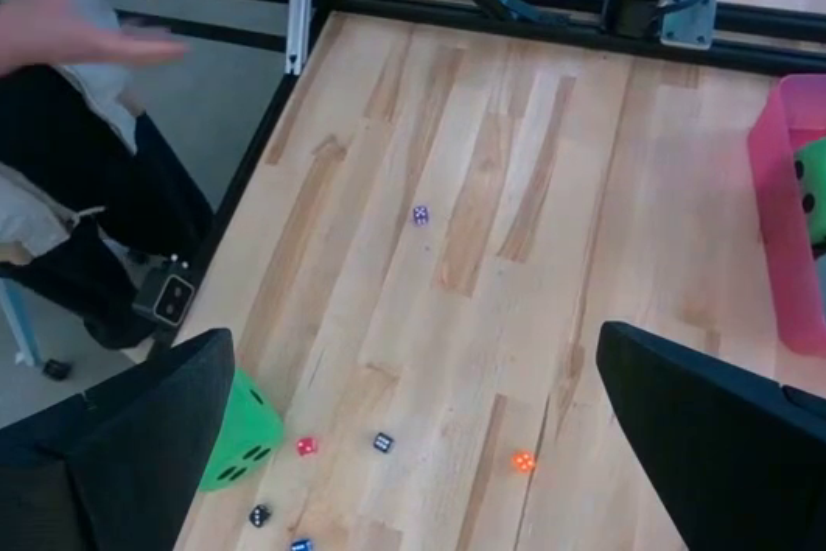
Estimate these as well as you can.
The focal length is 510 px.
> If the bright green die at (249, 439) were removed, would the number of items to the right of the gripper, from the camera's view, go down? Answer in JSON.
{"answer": "no"}
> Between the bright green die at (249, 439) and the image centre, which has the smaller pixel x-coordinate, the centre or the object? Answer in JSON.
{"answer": "the object"}
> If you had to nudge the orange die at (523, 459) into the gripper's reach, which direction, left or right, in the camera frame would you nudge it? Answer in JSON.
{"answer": "left"}
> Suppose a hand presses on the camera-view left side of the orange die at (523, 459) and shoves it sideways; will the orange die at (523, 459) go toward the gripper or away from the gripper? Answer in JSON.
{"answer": "away from the gripper"}
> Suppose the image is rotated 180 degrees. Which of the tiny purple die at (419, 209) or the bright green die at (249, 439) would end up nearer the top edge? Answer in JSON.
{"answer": "the bright green die"}
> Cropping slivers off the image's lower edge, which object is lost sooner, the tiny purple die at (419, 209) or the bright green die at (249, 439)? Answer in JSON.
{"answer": "the bright green die"}
